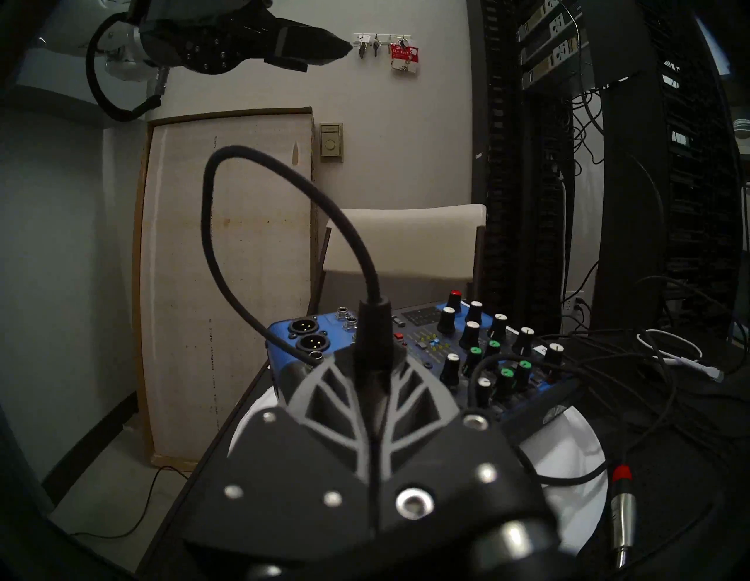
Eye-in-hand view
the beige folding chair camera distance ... 75.4 centimeters
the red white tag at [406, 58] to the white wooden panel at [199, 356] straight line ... 128.6 centimeters
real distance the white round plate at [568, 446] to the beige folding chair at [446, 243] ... 64.3 centimeters
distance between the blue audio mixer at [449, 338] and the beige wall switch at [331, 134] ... 99.2 centimeters
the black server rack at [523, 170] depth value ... 92.8 centimeters
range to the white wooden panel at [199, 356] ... 90.7 centimeters
